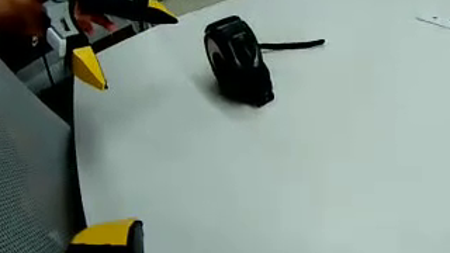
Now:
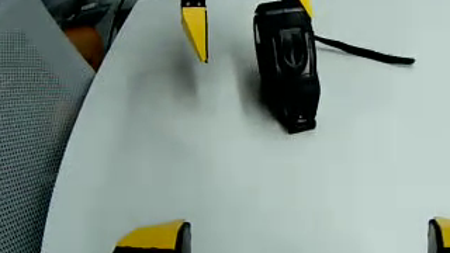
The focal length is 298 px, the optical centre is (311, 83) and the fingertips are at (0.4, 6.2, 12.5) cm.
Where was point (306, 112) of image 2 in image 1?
[267, 87]
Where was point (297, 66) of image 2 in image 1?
[252, 57]
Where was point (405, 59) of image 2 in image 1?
[317, 41]
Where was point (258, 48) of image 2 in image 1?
[212, 56]
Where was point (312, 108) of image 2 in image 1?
[269, 85]
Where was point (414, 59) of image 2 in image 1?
[324, 40]
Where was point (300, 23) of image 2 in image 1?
[243, 28]
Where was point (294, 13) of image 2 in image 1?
[237, 23]
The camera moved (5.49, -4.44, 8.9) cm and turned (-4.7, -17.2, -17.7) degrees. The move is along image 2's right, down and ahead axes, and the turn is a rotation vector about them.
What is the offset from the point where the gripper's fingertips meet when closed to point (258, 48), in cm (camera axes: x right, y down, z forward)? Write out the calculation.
Same point in image 1: (212, 56)
Lens distortion: small
Without the rotation = (212, 56) rotated by (4.7, 17.2, 17.7) degrees = (319, 19)
Shift in x = 319 - 258 = 61 px
Pixels from centre = 319 - 311 = 8 px
Depth = (focal length · move right - pixels from centre · move ahead) / shift = (298 · 5.49 - 8 · 8.9) / 61 = (1636.02 - 71.2) / 61 = 1564.82 / 61 = 25.7 cm
Right of the camera ≈ -4.7 cm
Down from the camera ≈ -3.1 cm
Offset = (right, down, depth) - fingertips = (-4.7, -3.1, 25.7) - (0.4, 6.2, 12.5) = (-5.1, -9.3, 13.2) cm
Between the fingers? no
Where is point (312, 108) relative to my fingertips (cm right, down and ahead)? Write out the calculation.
Same point in image 1: (269, 85)
Lens distortion: small
Without the rotation = (269, 85) rotated by (4.7, 17.2, 17.7) degrees = (363, 62)
Shift in x = 363 - 312 = 51 px
Pixels from centre = 363 - 311 = 52 px
Depth = (focal length · move right - pixels from centre · move ahead) / shift = (298 · 5.49 - 52 · 8.9) / 51 = (1636.02 - 462.8) / 51 = 1173.22 / 51 = 23.0 cm
Right of the camera = (x - centre x) · depth / focal length = (312 - 311) · 23.0 / 298 = 0.1 cm
Down from the camera = (y - centre y) · depth / focal length = (108 - 83) · 23.0 / 298 = 1.9 cm
Offset = (right, down, depth) - fingertips = (0.1, 1.9, 23.0) - (0.4, 6.2, 12.5) = (-0.3, -4.3, 10.5) cm
Between the fingers? no
